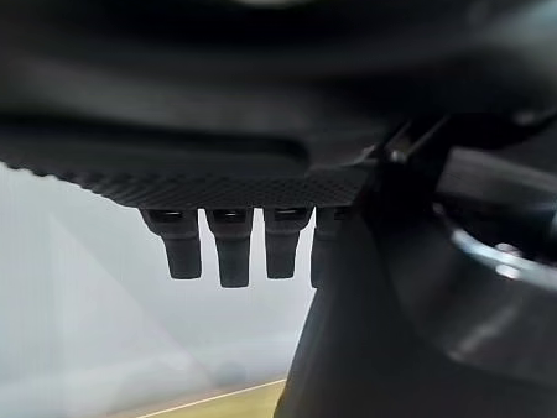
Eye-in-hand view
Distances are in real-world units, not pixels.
point-to-point distance the spot at 477,265–the spot at 300,1 = 4.0 cm
measured depth of the spot at 477,265 = 5.2 cm
foreground pick, the spot at 4,172 vs the spot at 357,330 = the spot at 357,330
the spot at 495,290 observed depth = 5.0 cm
range to the spot at 300,1 = 4.7 cm
